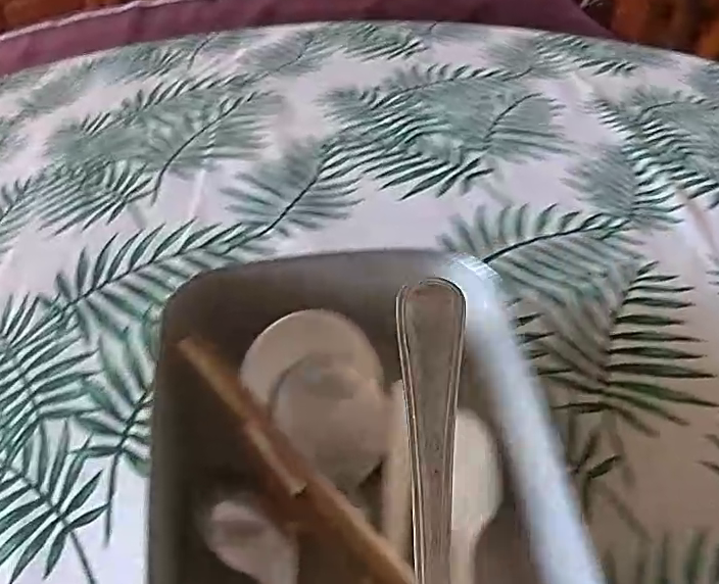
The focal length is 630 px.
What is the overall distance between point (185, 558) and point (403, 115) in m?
0.342

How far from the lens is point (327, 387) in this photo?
22.5 centimetres

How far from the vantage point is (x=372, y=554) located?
18.2 centimetres

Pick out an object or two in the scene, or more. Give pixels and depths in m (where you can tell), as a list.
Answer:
- wooden chopstick (291, 468): 0.200 m
- grey tray (175, 477): 0.184 m
- steel fork (433, 416)

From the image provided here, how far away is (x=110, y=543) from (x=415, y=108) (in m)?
0.353

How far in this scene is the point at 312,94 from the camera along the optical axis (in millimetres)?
460

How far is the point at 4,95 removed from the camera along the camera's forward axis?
514mm

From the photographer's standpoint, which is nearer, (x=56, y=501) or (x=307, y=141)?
(x=56, y=501)

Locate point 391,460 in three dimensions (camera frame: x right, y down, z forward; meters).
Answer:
(0.011, 0.061, 0.221)

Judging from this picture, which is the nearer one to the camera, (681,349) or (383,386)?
(383,386)

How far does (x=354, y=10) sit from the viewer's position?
937mm

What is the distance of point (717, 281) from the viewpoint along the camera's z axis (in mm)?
321

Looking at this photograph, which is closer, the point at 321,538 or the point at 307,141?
the point at 321,538

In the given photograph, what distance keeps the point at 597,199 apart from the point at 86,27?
3.157 ft

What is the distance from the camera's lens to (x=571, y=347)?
0.279 metres

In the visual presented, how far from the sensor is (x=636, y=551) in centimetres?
20.4

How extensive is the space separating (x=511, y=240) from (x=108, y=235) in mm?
223

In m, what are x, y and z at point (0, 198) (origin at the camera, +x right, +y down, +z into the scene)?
(-0.244, -0.078, 0.380)
